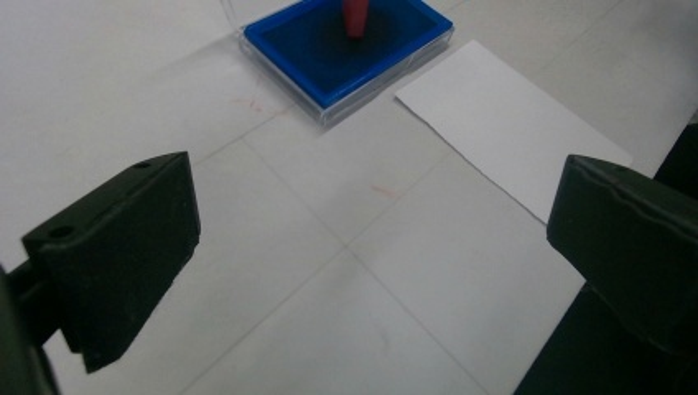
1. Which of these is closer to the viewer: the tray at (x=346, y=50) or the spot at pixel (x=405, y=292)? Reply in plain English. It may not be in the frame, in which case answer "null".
The nearer one is the spot at pixel (x=405, y=292).
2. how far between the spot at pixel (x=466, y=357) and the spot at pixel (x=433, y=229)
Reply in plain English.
Best guess: 7 cm.
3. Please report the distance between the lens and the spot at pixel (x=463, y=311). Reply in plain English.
That's 19 cm.
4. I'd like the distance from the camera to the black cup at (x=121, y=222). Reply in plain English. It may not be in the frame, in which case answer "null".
null
